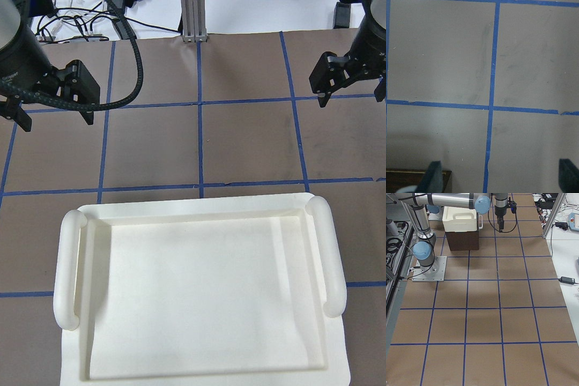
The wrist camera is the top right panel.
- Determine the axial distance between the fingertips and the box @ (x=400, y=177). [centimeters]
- 24.2 centimetres
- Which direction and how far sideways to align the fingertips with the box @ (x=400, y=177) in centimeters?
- 19.6 centimetres to the left
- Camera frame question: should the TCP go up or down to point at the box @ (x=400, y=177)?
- down
